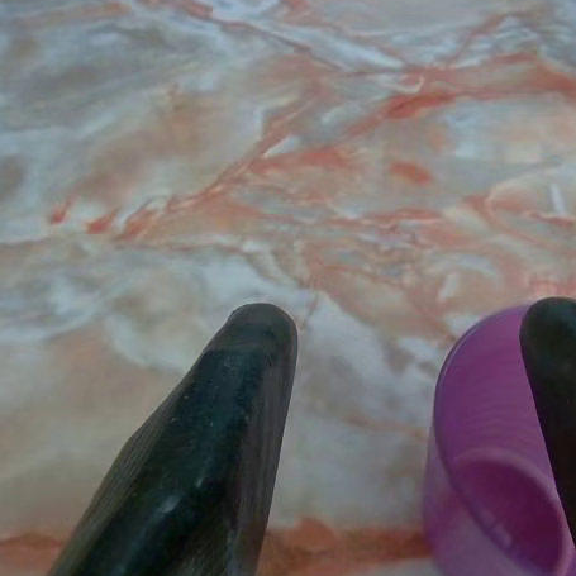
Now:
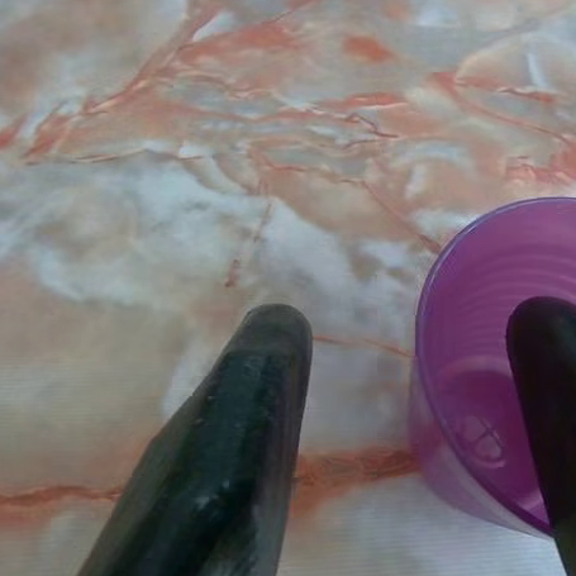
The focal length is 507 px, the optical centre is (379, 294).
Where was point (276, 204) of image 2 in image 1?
[323, 297]
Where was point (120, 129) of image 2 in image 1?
[196, 224]
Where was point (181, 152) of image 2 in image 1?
[245, 247]
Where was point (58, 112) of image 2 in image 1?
[147, 207]
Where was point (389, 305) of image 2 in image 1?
[417, 395]
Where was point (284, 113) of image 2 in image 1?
[335, 220]
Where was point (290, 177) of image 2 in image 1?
[337, 275]
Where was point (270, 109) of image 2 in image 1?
[324, 216]
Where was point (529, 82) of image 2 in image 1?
[552, 209]
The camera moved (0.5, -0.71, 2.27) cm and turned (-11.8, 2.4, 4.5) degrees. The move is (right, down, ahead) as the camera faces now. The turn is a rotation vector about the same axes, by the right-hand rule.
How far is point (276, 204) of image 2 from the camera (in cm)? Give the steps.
Match in image 1: (323, 297)
Lens distortion: small
Corrected for the turn = (323, 297) rotated by (11.8, -2.4, -4.5) degrees = (296, 196)
Shift in x = 296 - 276 = 20 px
Pixels from centre = 296 - 379 = -83 px
Depth = (focal length * move right - pixels from centre * move ahead) / shift = (507 * 0.5 - (-83) * 2.27) / 20 = (253.5 - (-188.41)) / 20 = 441.91 / 20 = 22.1 cm
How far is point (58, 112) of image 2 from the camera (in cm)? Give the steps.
Match in image 1: (147, 207)
Lens distortion: small
Corrected for the turn = (147, 207) rotated by (11.8, -2.4, -4.5) degrees = (96, 112)
Shift in x = 96 - 58 = 38 px
Pixels from centre = 96 - 379 = -283 px
Depth = (focal length * move right - pixels from centre * move ahead) / shift = (507 * 0.5 - (-283) * 2.27) / 38 = (253.5 - (-642.41)) / 38 = 895.91 / 38 = 23.6 cm
